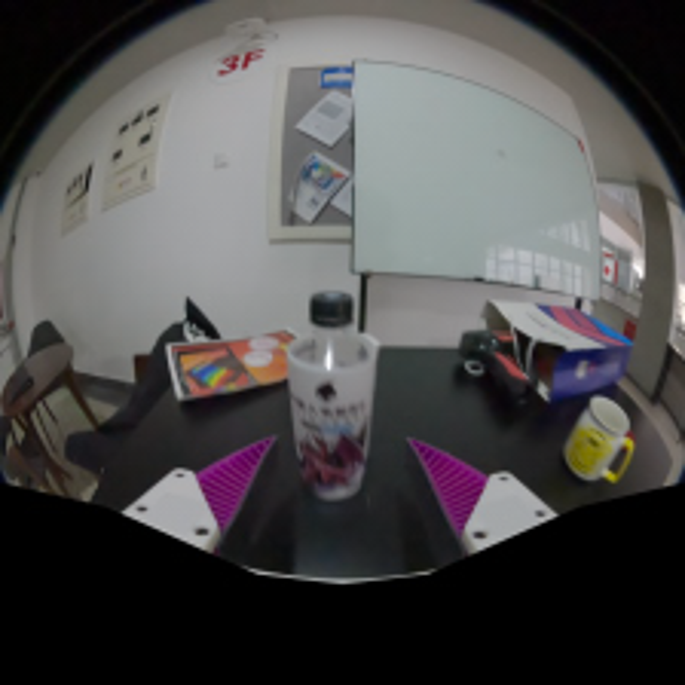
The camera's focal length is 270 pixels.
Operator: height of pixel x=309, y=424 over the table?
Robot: 98 mm.
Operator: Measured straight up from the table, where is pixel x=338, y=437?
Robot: 89 mm.
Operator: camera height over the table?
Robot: 230 mm.
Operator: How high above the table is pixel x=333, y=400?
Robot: 124 mm.
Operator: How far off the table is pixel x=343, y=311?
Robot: 179 mm.
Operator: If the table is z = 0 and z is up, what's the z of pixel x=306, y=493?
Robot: 0 mm.
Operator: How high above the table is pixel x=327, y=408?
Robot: 117 mm.
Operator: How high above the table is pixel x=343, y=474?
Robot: 41 mm.
